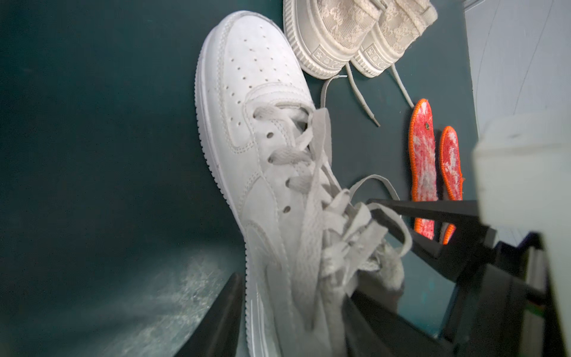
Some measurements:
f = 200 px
Prompt: Say whether the white shoe at (407,17) is less than 15 cm from the pincer tips. Answer yes or no.
Response: No.

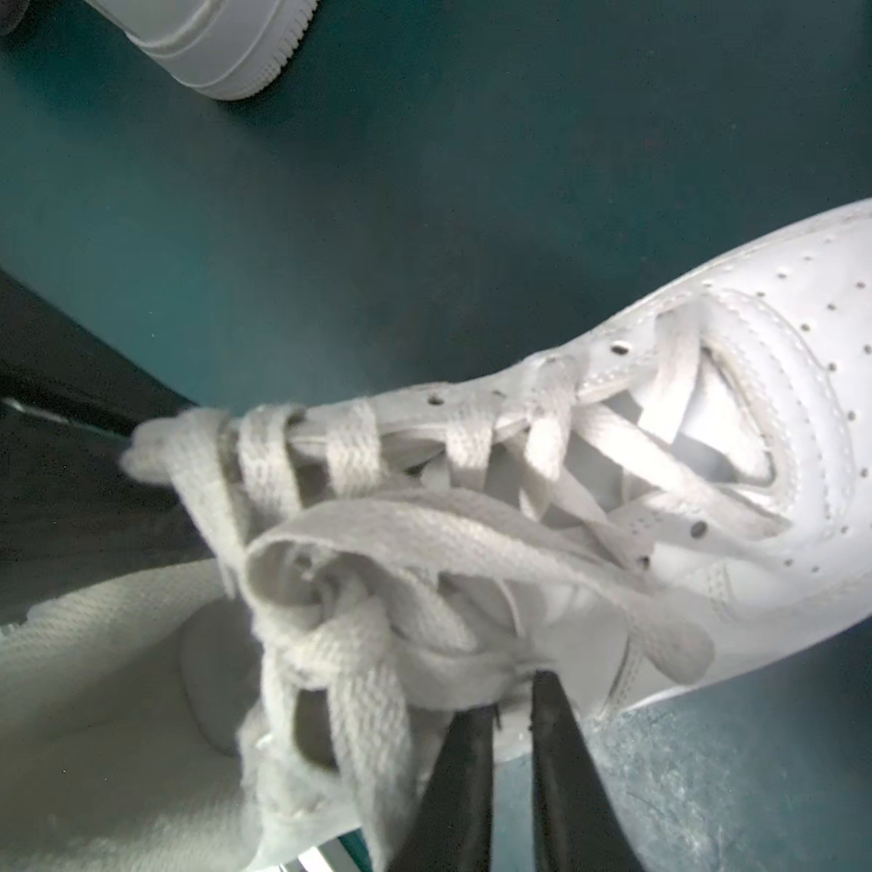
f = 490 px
Prompt: Say whether the white shoe at (860,373) is less than 6 cm from the pincer tips. Answer yes or no.
Response: No.

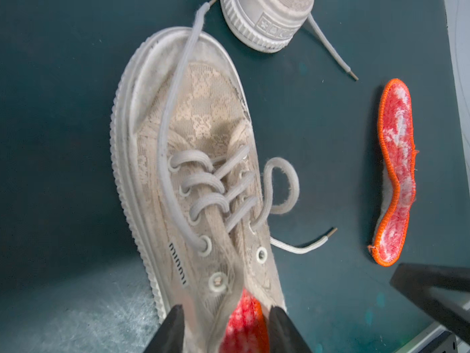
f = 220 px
Prompt: Say whether the shoe at (196,206) is less than 2 cm from the pincer tips. Answer yes or no.
Response: No.

